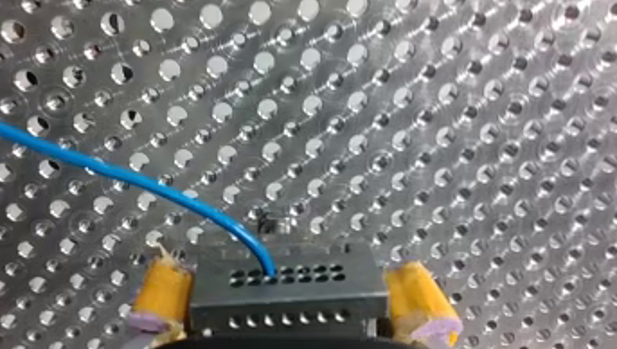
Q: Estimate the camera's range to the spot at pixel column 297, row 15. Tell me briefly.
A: Depth: 0.227 meters.
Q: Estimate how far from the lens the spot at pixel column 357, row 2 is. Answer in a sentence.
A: Its depth is about 0.228 meters.
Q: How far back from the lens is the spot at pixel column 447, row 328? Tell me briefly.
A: Close to 0.112 meters.
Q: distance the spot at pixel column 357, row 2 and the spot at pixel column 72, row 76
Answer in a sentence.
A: They're about 0.123 meters apart.
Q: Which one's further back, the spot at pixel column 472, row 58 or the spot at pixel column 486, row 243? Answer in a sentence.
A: The spot at pixel column 486, row 243 is deeper.
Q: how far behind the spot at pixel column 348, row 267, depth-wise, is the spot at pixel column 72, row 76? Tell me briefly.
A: Looks like 0.107 meters.
